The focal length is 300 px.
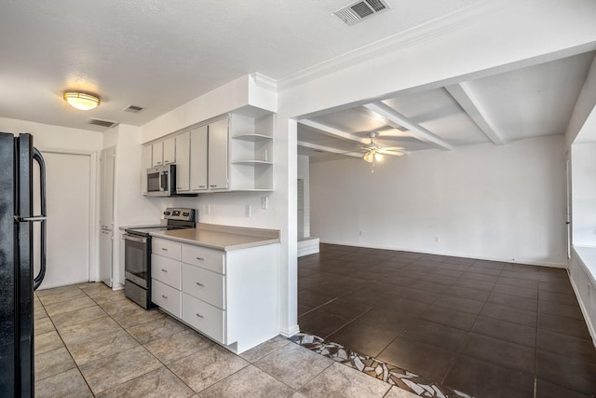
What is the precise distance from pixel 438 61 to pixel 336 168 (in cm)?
655

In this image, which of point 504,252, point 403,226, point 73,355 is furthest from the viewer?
point 403,226

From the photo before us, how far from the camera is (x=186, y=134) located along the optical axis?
3607 millimetres

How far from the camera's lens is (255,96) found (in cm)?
279

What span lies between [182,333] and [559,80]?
14.3ft

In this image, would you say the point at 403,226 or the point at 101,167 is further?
the point at 403,226

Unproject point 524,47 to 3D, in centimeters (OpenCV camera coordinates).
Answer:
(125, -84, 166)

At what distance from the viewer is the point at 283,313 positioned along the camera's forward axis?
9.23 ft

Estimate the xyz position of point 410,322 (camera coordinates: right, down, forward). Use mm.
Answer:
(1152, 1262, 3088)

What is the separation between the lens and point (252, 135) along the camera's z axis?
9.53 ft

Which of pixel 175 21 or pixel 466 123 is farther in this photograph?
pixel 466 123

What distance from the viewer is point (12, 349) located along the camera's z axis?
3.90 ft

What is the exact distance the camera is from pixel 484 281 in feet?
15.1

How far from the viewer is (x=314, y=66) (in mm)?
2531

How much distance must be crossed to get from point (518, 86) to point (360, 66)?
75.4 inches

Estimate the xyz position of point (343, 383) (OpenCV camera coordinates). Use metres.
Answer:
(0.31, 1.26, 2.06)

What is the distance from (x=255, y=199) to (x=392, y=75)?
1.76 m

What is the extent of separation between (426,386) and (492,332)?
4.21ft

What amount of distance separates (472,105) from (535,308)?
96.5 inches

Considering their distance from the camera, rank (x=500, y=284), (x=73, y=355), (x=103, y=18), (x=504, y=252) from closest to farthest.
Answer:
(x=103, y=18) → (x=73, y=355) → (x=500, y=284) → (x=504, y=252)

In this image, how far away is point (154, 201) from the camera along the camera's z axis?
15.5ft

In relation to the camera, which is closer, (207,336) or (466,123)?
(207,336)

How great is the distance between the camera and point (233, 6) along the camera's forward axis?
1.76 m
